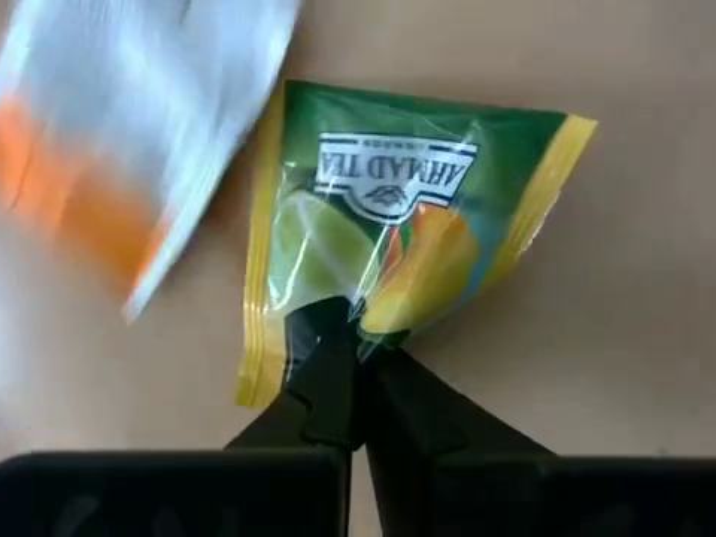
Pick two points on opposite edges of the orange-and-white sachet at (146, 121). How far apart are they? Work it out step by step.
True size: about 5.6 cm
Opposite edges: (1, 40), (227, 167)
Size in the image = sqrt((227 - 1)^2 + (167 - 40)^2) = 259 px
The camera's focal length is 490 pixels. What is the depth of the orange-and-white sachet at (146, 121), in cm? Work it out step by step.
Depth = focal length * true size / size in the image = 490 * 5.6 / 259 = 10.6 cm
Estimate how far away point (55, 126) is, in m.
0.103
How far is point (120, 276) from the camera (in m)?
0.112
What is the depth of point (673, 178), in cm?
8.5
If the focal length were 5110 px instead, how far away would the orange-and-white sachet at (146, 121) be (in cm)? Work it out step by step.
Depth = focal length * true size / size in the image = 5110 * 5.6 / 259 = 110.5 cm
